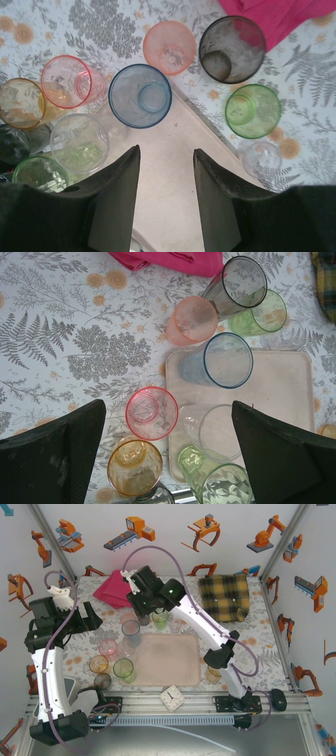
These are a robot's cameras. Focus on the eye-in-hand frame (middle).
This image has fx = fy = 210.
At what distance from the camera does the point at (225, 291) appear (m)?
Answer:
0.309m
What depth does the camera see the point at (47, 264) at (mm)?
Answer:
369mm
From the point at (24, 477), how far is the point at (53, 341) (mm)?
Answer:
351mm
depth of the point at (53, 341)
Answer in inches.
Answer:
14.4in
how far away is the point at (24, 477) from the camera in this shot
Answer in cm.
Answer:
6.6cm
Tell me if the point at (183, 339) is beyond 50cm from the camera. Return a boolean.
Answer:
False
